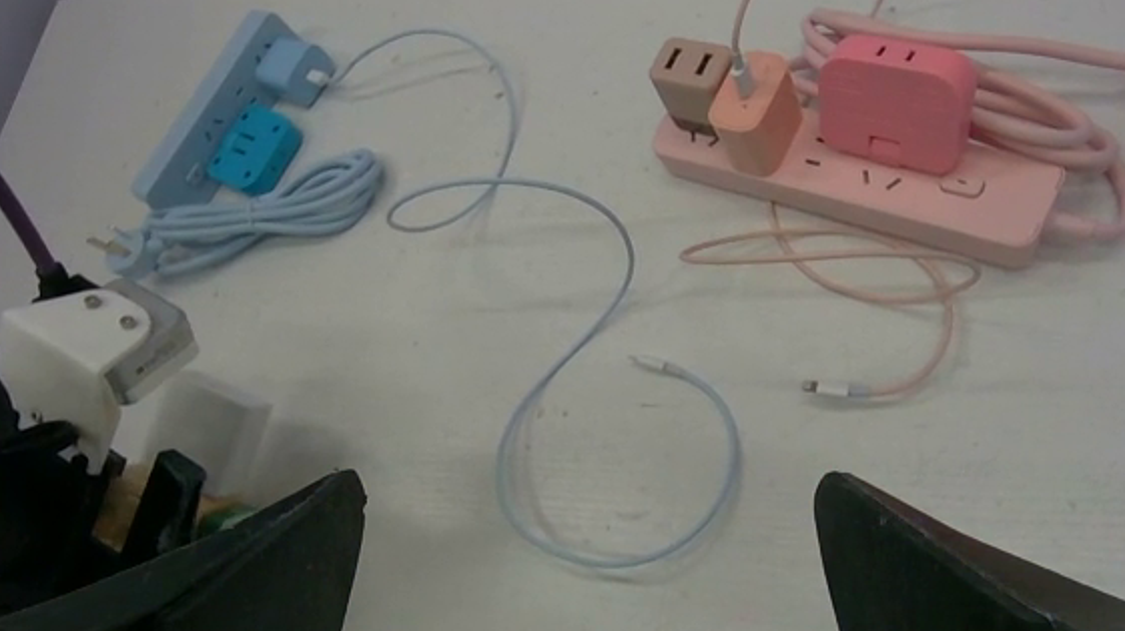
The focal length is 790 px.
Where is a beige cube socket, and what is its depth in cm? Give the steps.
Location: (688, 73)
Edge pixels: (674, 120), (698, 43)
Size in pixels = sqrt((698 - 674)**2 + (120 - 43)**2) = 81 px
Physical size ~ 4.1 cm
Depth = focal length * physical size / size in pixels = 790 * 4.1 / 81 = 40.0 cm
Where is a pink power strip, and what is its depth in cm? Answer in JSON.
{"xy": [983, 213], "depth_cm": 35.0}
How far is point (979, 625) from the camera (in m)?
0.09
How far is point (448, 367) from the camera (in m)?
0.47
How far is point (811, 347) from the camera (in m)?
0.39
